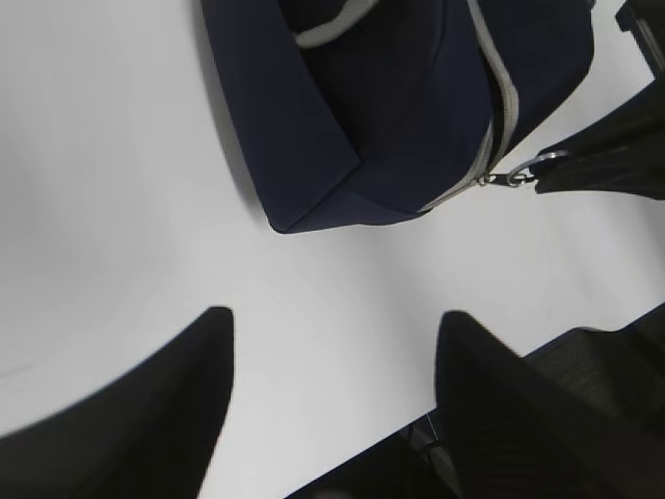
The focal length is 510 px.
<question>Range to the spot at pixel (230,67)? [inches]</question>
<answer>13.7 inches</answer>
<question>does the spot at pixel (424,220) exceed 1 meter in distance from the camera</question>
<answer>no</answer>
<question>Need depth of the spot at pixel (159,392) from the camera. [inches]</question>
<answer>3.1 inches</answer>
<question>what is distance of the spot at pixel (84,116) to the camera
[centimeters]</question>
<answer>38.6 centimeters</answer>
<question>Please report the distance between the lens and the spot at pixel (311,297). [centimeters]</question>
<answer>41.6 centimeters</answer>
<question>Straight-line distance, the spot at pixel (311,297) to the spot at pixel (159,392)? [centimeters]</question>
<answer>33.8 centimeters</answer>
